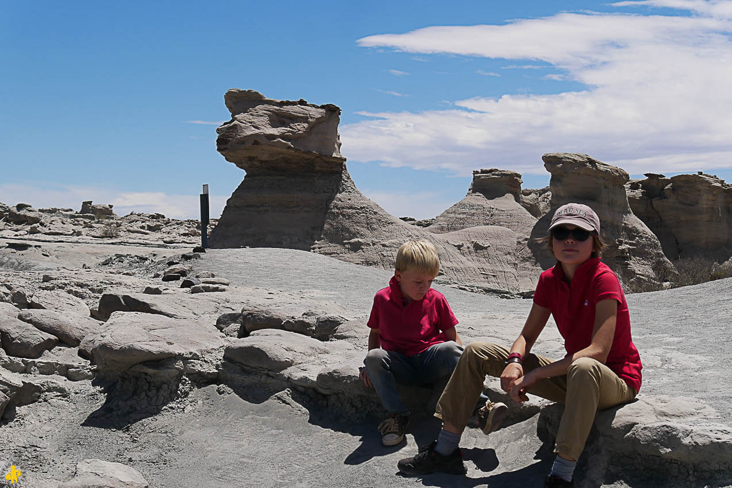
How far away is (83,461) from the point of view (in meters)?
3.48

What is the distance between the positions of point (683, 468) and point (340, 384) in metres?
1.98

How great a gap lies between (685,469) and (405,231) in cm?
1592

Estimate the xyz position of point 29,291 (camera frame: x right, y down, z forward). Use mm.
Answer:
(-3584, 505, 7109)

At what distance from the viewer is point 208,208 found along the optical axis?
59.0 ft

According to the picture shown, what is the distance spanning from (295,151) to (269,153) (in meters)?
0.71

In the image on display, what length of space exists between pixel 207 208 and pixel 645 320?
13.2 metres

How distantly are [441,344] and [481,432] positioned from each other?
20.6 inches

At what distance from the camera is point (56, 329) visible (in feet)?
18.3

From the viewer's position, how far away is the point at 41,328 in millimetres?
5539

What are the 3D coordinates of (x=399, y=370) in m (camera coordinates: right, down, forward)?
(0.19, 0.71, 3.74)

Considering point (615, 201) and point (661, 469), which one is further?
point (615, 201)

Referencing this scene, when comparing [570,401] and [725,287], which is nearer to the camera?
[570,401]

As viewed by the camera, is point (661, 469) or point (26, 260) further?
point (26, 260)

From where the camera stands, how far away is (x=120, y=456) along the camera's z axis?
4.02 m

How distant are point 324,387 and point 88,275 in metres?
6.55

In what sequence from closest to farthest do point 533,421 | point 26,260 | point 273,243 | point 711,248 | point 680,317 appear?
point 533,421 < point 680,317 < point 26,260 < point 273,243 < point 711,248

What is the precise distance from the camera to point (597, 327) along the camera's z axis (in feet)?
9.70

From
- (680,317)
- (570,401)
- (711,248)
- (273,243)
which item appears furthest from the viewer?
(711,248)

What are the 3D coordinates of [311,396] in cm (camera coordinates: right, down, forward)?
(-36, 99, 432)

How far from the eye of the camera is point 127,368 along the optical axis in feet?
15.4

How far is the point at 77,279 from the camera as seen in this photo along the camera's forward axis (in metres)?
8.86

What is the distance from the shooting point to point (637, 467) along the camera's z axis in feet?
9.52
